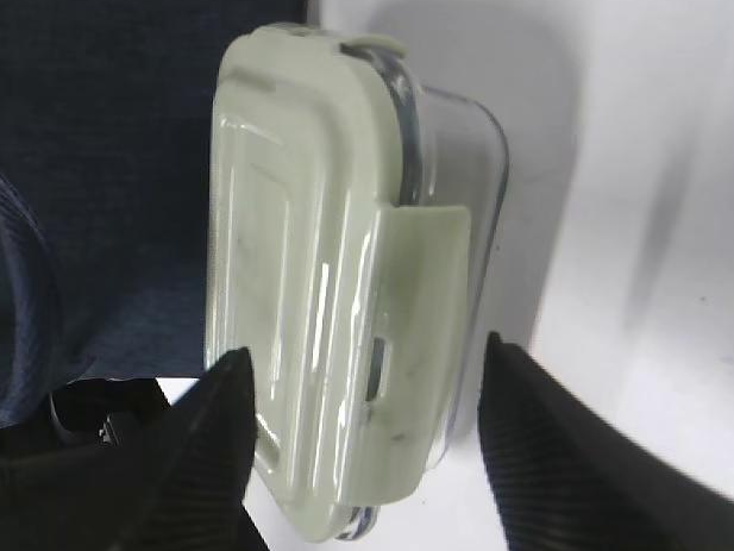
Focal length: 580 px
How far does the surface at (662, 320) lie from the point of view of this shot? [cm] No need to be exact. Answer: 13
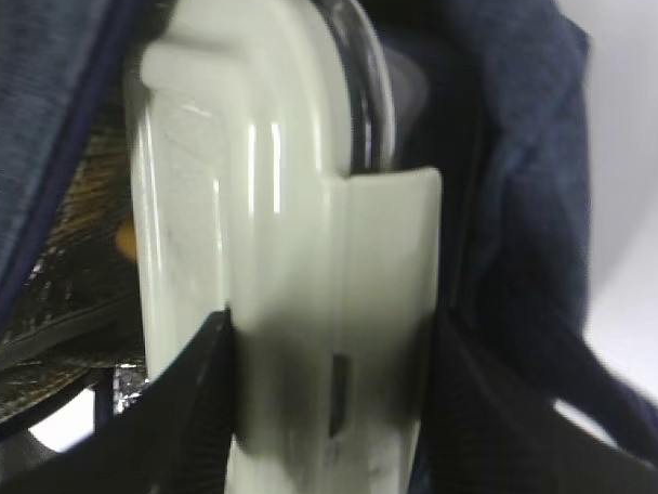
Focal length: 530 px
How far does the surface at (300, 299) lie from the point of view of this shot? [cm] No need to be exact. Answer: 9
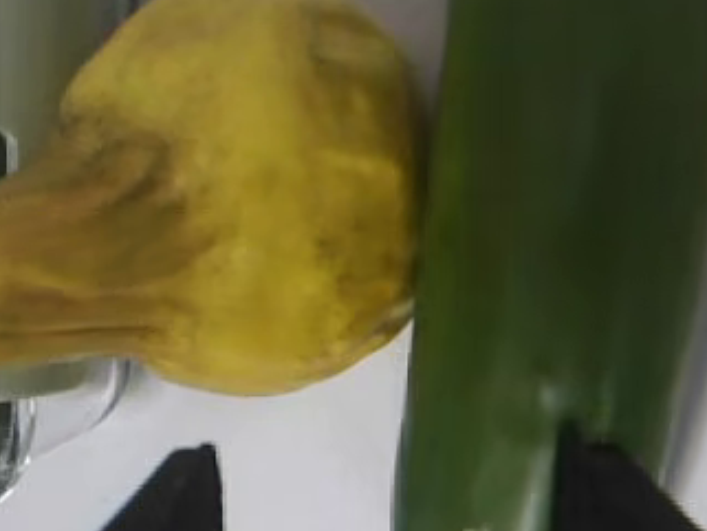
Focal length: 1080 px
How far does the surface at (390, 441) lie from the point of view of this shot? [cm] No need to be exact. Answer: 22
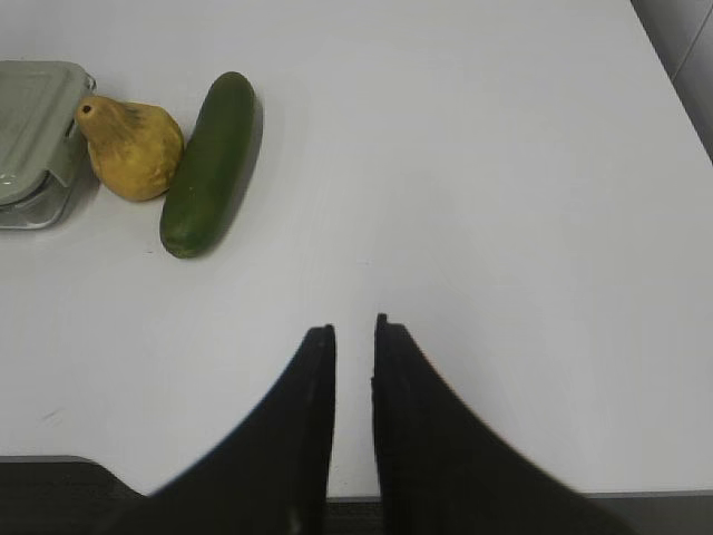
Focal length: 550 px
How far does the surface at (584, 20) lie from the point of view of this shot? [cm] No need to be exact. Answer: 54
